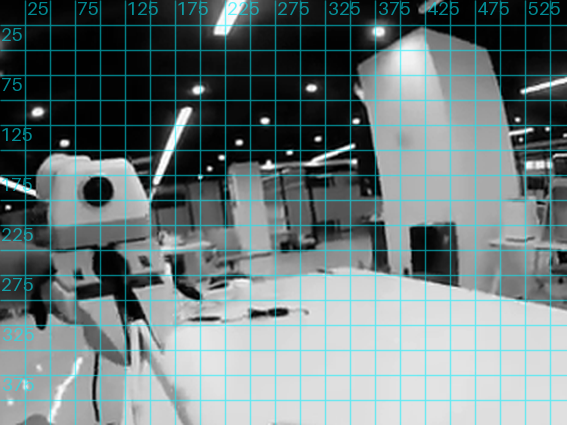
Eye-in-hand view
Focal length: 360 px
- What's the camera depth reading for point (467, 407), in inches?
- 19.7 inches
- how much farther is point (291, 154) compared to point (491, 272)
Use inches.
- 134.6 inches
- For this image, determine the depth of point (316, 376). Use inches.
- 27.6 inches
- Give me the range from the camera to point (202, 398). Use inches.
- 24.7 inches
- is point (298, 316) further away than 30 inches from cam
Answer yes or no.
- yes
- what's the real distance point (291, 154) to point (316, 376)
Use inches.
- 217.7 inches
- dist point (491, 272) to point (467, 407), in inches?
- 101.8 inches
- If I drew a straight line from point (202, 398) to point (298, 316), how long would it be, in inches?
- 22.7 inches
